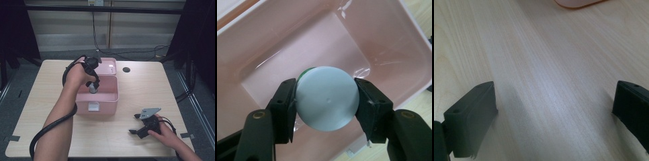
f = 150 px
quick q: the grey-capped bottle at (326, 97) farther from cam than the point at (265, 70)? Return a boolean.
False

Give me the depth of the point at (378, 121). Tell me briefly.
Relative to the camera, the point at (378, 121) sits at a depth of 0.077m.

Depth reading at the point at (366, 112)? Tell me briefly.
The point at (366, 112) sits 0.084m from the camera.

